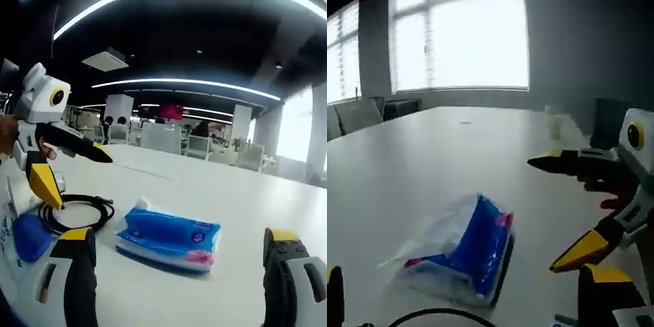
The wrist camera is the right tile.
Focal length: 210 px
<question>How far does the surface at (x=603, y=94) lie from the point of view of this shot?</question>
<answer>about 70.4 inches</answer>
<question>Say which is nearer to the lens: the surface at (x=487, y=313) or the surface at (x=527, y=270).</question>
<answer>the surface at (x=487, y=313)</answer>
<question>Where along the depth axis is the surface at (x=333, y=145), counting from the camera?</question>
<answer>about 29.1 inches</answer>
<question>how far away is the white table seen at (x=381, y=179) from the camera in this shot</question>
<answer>about 17.5 inches</answer>
<question>Does the surface at (x=461, y=154) or the surface at (x=398, y=27) sit farther from the camera?</question>
<answer>the surface at (x=398, y=27)</answer>
<question>Please tell me the depth of the surface at (x=330, y=116) as seen from the camera.</question>
<answer>about 111.0 inches</answer>
<question>Checking: how far is the surface at (x=527, y=270) from the white table seen at (x=381, y=179)?</question>
<answer>about 15.3 inches</answer>
